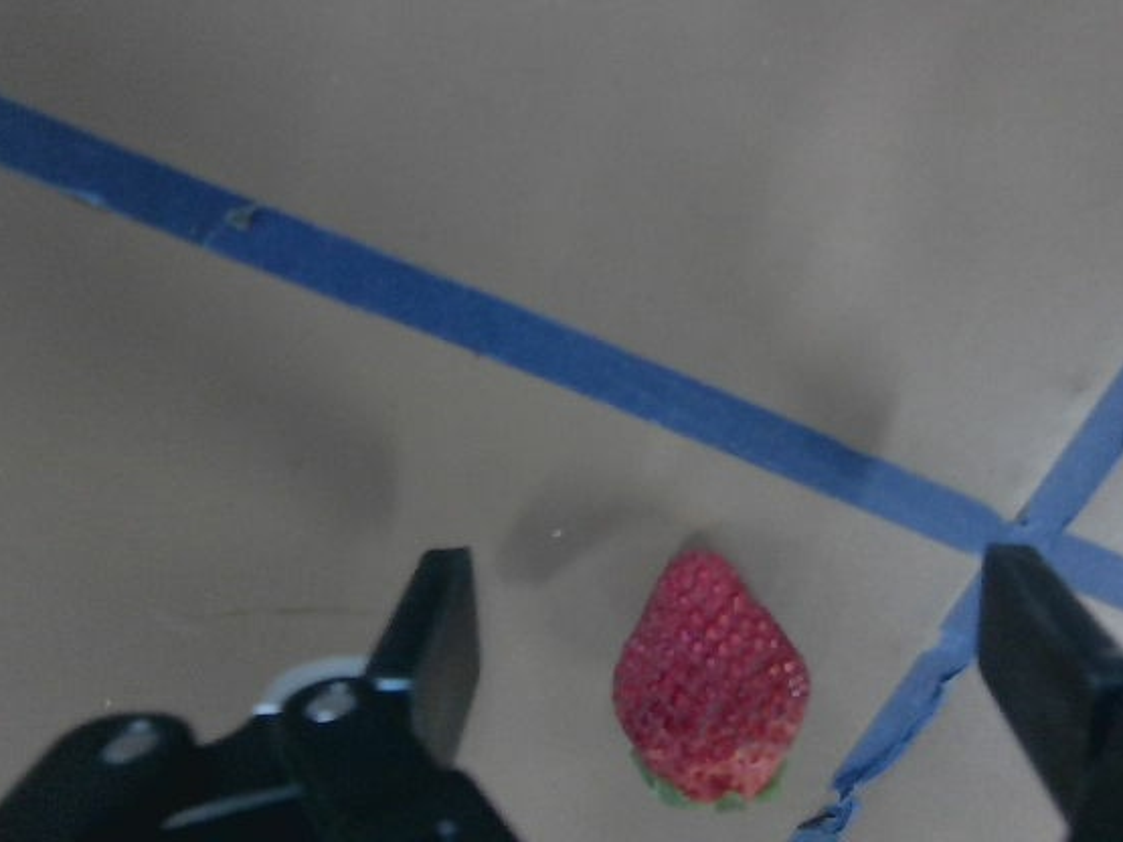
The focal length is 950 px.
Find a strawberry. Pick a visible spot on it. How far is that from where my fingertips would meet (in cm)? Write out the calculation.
Where the fingertips would meet: pixel (724, 583), depth: about 15.9 cm
Strawberry: pixel (711, 679), depth: about 14.3 cm
Forward = object depth - fingertip depth = 14.3 - 15.9 = -1.6 cm
Right of the fingertips: about -0.3 cm
Down from the fingertips: about 1.1 cm
Straight-line distance = sqrt(forward^2 + right^2 + down^2) = sqrt((-1.6)^2 + (-0.3)^2 + 1.1^2) = 2.0 cm
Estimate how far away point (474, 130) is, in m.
0.134
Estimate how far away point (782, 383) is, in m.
0.152
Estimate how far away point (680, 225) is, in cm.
14.1
